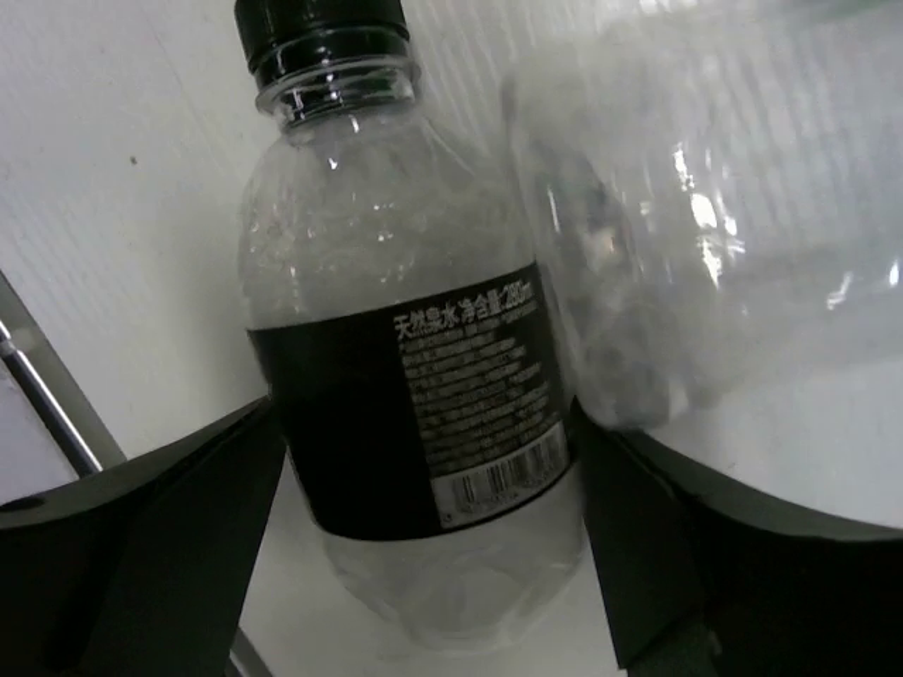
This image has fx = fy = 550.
**What is the distance that the fingertips are from the black-capped bottle at (409, 381)?**
5.4 cm away.

